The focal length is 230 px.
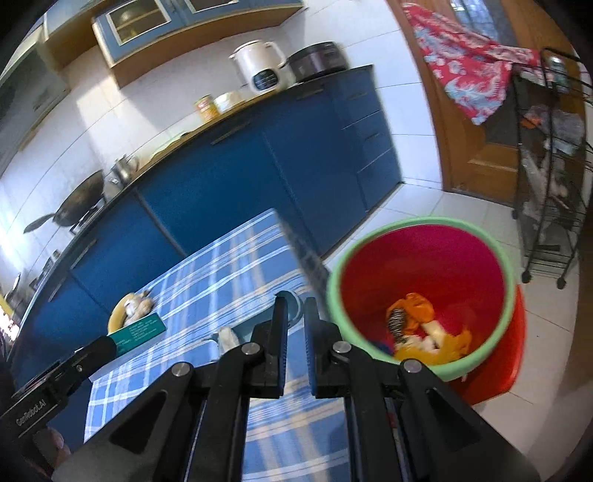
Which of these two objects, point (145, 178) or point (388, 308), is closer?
point (388, 308)

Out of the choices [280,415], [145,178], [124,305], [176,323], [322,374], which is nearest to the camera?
[322,374]

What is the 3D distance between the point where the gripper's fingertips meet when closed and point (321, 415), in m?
0.119

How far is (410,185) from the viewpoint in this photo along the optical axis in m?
1.292

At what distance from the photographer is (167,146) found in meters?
0.895

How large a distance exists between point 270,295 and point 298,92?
2.735 ft

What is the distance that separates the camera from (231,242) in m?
0.480

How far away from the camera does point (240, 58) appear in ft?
2.457

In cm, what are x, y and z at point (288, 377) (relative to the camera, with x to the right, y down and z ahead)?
(-0.7, 13.3, 20.2)

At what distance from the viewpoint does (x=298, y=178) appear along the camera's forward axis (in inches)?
35.59

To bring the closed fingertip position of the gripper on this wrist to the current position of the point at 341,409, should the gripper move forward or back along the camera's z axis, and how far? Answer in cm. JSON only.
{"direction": "forward", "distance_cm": 2.7}

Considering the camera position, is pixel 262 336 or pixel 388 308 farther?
pixel 388 308

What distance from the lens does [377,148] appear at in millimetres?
1123

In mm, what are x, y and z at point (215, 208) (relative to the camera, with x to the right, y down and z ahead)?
(-275, -127, 753)

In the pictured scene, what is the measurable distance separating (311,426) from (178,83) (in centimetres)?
142.6

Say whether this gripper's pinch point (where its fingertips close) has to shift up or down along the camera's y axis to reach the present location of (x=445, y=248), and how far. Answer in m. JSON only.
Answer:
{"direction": "up", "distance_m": 0.032}

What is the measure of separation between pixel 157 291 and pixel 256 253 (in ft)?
0.937

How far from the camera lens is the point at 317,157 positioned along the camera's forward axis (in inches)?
36.41

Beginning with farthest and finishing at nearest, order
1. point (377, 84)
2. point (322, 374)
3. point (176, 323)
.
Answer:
point (377, 84), point (176, 323), point (322, 374)

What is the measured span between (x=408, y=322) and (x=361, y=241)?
0.749ft

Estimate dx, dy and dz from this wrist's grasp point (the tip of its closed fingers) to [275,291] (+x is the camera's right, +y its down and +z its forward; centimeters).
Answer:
(-2.8, 2.7, 17.8)

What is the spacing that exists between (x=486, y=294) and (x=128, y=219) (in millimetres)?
902

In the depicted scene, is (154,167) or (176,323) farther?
(154,167)

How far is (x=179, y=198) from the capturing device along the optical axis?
0.669 m

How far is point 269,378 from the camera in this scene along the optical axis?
6.8 cm

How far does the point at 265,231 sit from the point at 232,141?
1.473ft

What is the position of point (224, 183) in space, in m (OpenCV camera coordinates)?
(-0.244, -0.214, 0.741)
